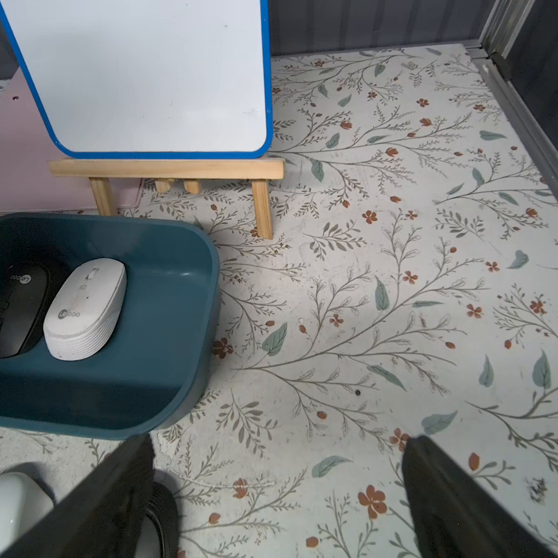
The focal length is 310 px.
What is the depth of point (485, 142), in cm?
40.2
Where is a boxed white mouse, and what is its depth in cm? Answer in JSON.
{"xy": [87, 309], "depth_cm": 28.0}
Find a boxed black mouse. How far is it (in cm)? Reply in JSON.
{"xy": [11, 314], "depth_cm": 28.4}
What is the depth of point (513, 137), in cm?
40.4
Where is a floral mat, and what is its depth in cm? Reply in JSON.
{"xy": [428, 289], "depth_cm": 30.9}
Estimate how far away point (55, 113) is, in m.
0.276
